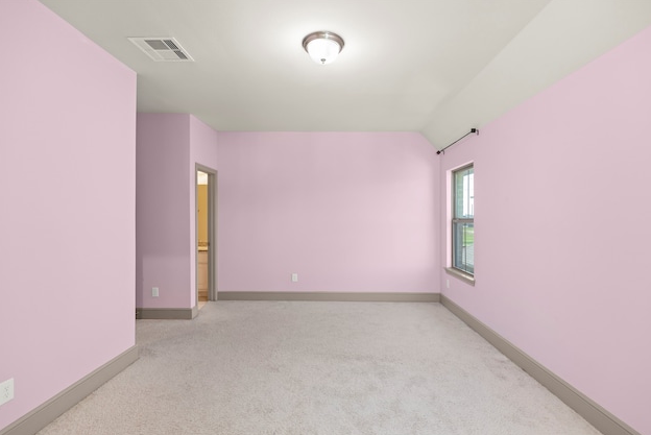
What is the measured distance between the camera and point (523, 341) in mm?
2913

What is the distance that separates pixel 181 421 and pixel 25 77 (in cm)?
223

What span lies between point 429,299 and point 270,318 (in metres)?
2.37

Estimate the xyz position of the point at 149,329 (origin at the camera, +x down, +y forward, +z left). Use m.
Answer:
(1.27, 3.92, 1.99)

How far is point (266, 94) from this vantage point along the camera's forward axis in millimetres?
3610

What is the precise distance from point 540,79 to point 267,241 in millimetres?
3894

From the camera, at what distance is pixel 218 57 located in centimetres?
277

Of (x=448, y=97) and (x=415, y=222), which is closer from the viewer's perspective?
(x=448, y=97)

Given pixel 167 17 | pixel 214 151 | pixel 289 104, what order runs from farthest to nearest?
1. pixel 214 151
2. pixel 289 104
3. pixel 167 17

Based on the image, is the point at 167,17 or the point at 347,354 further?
the point at 347,354

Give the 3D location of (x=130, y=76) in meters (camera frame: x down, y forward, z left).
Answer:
(-1.22, 3.00, 1.68)

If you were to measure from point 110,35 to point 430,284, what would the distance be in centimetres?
470

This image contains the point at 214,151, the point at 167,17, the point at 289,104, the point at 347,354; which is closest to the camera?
the point at 167,17

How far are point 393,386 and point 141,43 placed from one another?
314 centimetres

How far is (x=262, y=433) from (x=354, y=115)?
3537 mm

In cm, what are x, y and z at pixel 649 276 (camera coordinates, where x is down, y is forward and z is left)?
(31, 176, -167)

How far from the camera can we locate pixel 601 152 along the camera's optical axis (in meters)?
2.08

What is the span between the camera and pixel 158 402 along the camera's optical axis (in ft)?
7.78

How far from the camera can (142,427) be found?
209 cm

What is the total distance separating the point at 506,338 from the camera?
3194mm

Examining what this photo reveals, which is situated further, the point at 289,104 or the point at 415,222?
the point at 415,222

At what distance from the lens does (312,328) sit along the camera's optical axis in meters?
3.95

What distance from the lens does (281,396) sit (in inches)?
95.5
